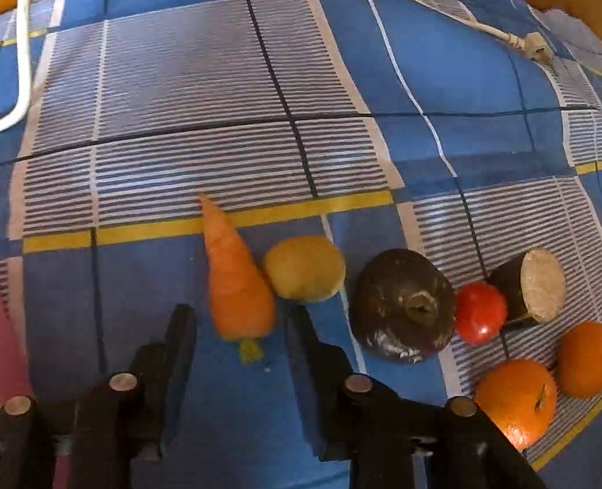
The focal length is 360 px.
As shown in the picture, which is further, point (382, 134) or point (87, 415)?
point (382, 134)

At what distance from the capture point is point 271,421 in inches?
4.49

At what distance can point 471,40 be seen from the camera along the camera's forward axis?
0.186 metres

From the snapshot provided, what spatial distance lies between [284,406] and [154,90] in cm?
15.1

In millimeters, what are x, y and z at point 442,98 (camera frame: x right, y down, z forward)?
(88, -83, 187)

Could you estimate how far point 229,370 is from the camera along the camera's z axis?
117 mm

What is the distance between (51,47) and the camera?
0.147m

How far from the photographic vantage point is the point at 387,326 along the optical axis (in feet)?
0.381

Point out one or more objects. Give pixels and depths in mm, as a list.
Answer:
- small red tomato (481, 313): 125 mm
- blue checked cloth (212, 96): 154 mm
- dark round fruit (406, 307): 118 mm
- cut dark stub (530, 286): 130 mm
- carrot (237, 281): 114 mm

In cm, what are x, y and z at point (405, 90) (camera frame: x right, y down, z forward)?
(6.2, -8.5, 18.2)

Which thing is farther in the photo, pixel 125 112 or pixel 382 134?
pixel 382 134

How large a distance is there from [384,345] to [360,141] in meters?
0.095

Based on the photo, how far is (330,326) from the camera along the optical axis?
0.131 meters

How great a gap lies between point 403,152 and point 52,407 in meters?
0.172

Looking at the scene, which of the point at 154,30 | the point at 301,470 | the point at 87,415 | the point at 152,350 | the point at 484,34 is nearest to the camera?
the point at 87,415

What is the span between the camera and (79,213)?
0.122m

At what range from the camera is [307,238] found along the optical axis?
12.3cm

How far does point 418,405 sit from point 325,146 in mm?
118
